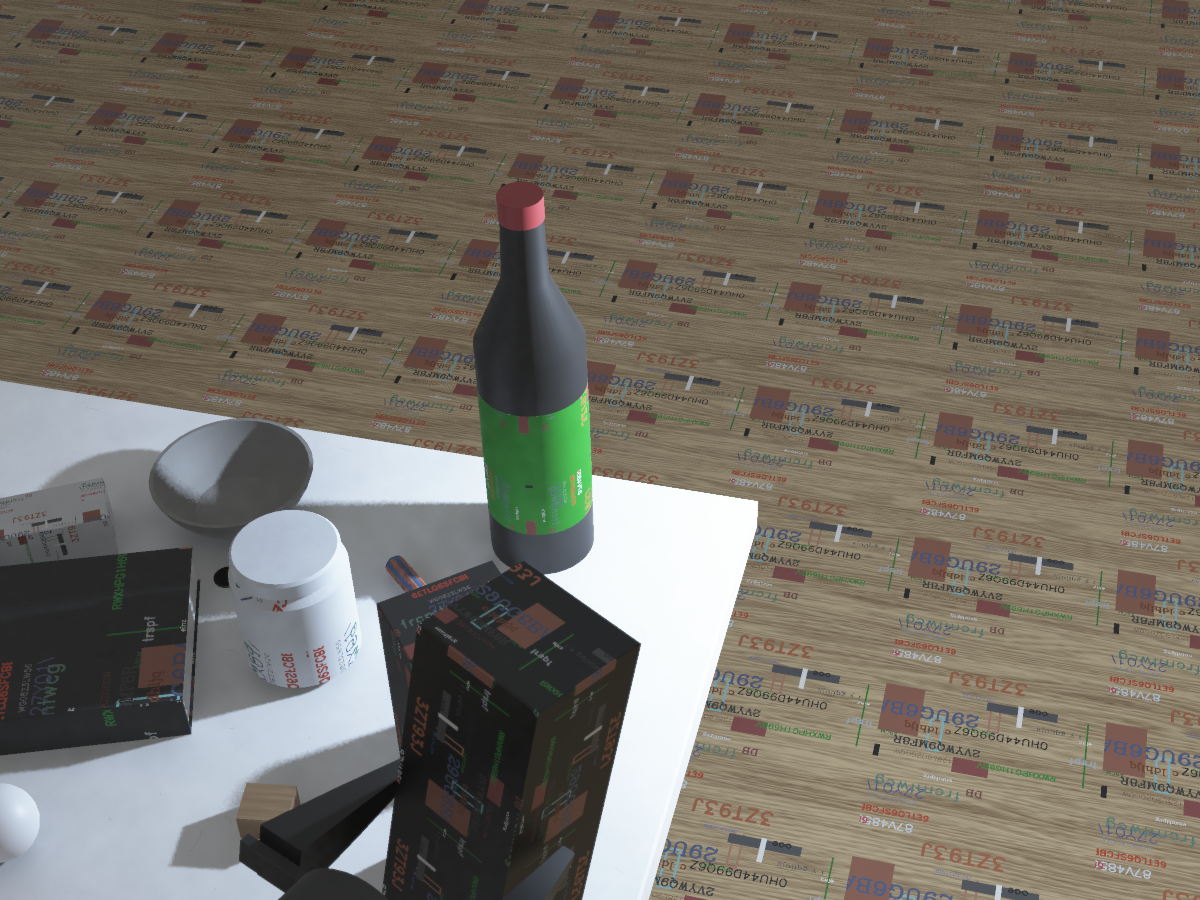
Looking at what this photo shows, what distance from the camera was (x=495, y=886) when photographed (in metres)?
0.778

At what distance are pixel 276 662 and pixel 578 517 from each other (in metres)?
0.235

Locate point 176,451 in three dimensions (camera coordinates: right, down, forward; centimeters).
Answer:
(-32.0, 0.1, 138.4)

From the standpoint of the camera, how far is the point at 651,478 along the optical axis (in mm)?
2401

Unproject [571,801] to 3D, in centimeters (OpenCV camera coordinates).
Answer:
(-1.2, 15.0, 78.3)

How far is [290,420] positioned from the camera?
8.233 ft

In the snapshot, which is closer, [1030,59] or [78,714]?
[78,714]

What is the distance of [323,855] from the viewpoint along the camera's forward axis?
2.516 feet

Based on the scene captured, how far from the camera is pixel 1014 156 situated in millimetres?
2952

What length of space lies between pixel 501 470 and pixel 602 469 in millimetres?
1154

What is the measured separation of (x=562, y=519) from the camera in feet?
4.236

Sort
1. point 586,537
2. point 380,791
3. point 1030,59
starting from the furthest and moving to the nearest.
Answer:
point 1030,59, point 586,537, point 380,791

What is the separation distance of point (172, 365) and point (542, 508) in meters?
1.454

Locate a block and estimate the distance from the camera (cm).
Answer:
[264,805], 114.9 cm

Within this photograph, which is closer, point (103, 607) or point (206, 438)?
point (103, 607)

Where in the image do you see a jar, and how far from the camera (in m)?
(294,598), 1.188 m

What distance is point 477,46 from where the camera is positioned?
3268 mm

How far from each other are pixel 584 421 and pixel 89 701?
0.377 m

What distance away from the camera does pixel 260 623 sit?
3.945 ft
